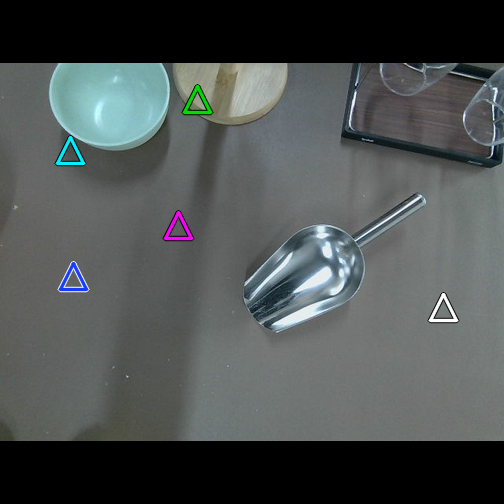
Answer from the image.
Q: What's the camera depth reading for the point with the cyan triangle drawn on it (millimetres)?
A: 457 mm
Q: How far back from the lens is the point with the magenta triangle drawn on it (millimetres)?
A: 451 mm
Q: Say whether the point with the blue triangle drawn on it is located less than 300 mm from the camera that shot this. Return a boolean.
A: false
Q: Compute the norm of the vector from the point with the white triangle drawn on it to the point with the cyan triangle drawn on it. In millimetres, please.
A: 507 mm
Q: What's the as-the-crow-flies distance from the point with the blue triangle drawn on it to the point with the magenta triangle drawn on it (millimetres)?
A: 138 mm
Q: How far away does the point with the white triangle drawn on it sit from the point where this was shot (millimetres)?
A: 456 mm
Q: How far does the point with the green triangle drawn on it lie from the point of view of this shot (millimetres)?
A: 466 mm
